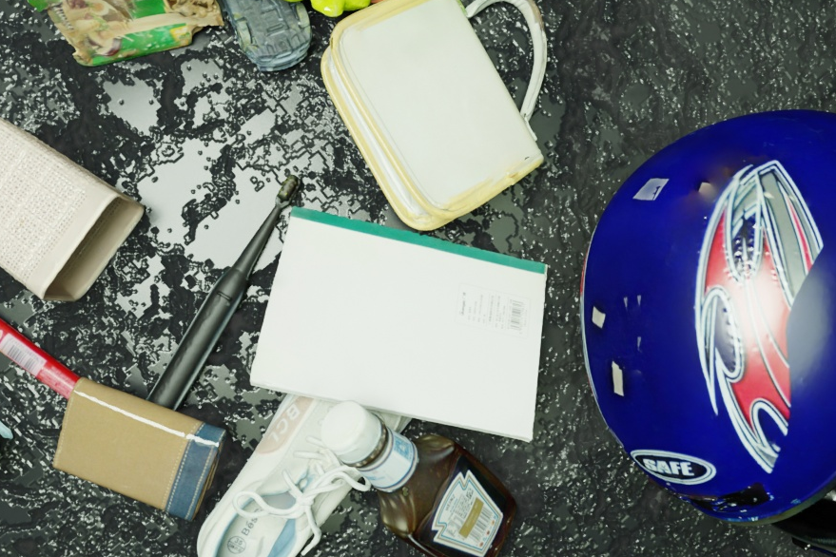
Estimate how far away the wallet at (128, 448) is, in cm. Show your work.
Opposite edges: (62, 422), (213, 478)
Actual size ≈ 12.0 cm
Size in pixels = √((213 − 62)² + (478 − 422)²) = 161 px
Focal length ≈ 870 px
Depth = focal length × actual size ÷ size in pixels = 870 × 12.0 ÷ 161 = 64.8 cm
